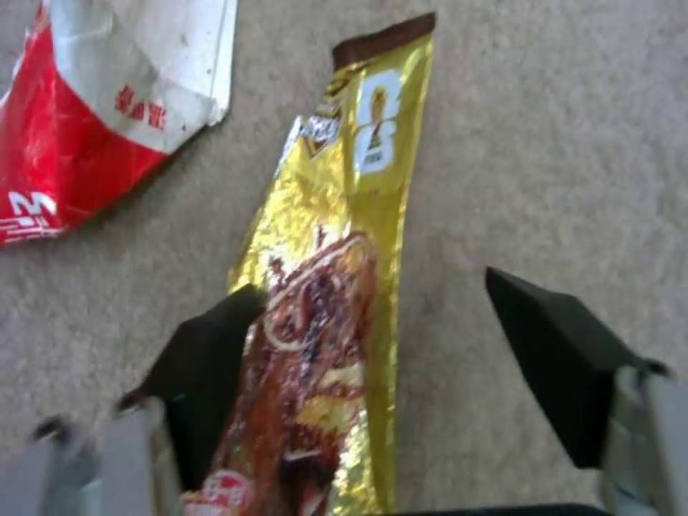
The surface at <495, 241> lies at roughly 152 millimeters from the camera.
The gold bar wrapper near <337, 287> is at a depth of 127 millimeters.
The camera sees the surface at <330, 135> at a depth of 140 millimeters.
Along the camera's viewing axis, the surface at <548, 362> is 101 millimeters out.
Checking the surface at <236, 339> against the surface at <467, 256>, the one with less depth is the surface at <236, 339>.
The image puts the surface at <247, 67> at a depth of 165 millimeters.
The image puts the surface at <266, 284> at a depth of 130 millimeters.
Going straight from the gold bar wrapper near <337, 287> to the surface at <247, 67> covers 94 millimeters.
